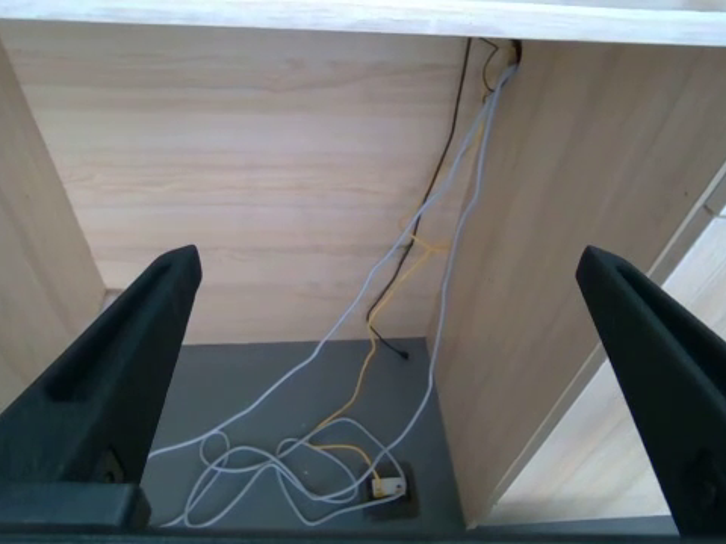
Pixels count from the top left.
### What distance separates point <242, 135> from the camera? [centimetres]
81.8cm

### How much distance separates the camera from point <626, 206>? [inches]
19.7in

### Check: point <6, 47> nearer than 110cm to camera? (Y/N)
Y

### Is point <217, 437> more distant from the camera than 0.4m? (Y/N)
Y

